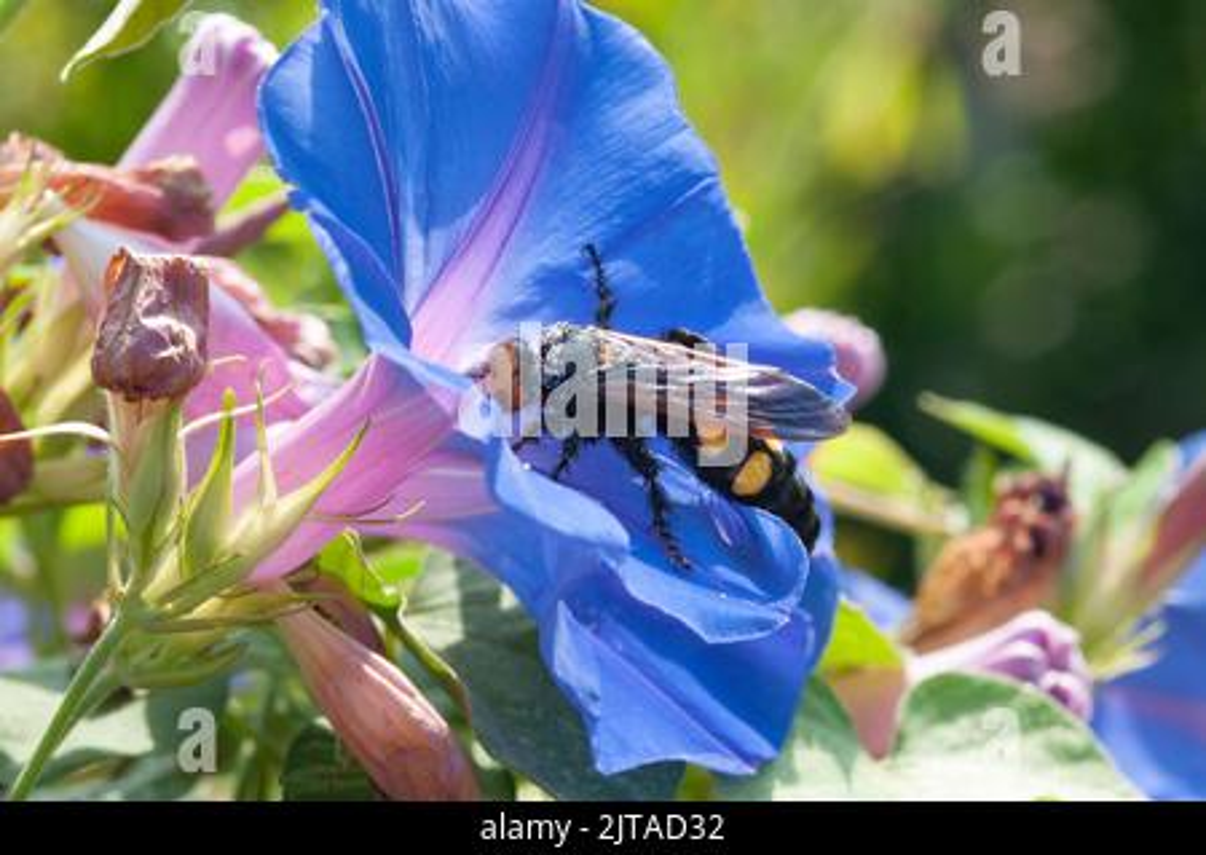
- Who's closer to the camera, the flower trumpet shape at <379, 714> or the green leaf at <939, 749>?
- the flower trumpet shape
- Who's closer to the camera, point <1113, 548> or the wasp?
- the wasp
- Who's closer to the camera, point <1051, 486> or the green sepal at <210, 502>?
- the green sepal at <210, 502>
